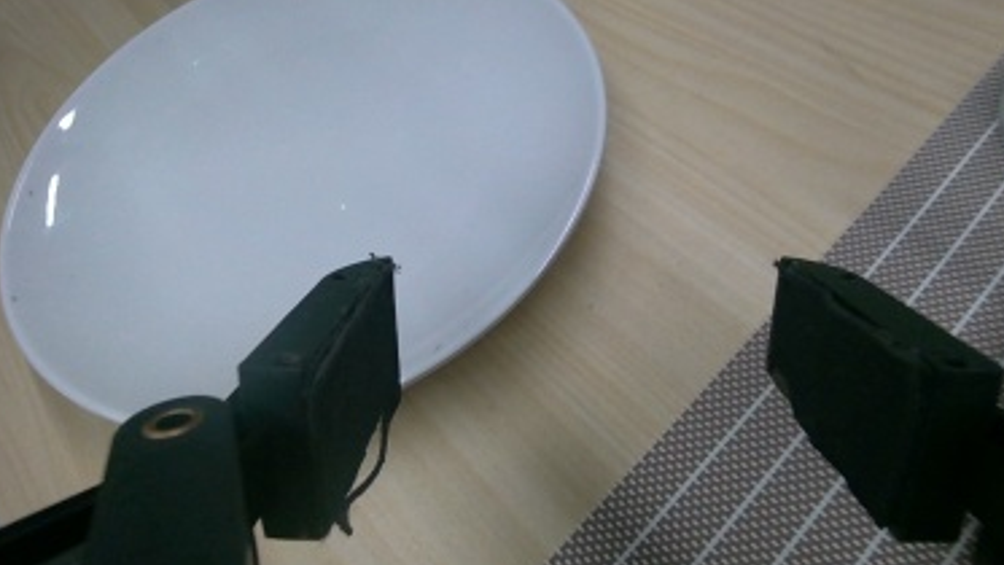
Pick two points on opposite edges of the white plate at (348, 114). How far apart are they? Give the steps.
Real size ~ 19.7 cm
Opposite edges: (7, 213), (602, 135)
Apparent size = sqrt((602 - 7)**2 + (213 - 135)**2) = 600 px
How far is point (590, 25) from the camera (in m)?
0.236
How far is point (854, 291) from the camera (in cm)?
8.6
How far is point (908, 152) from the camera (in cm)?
18.7
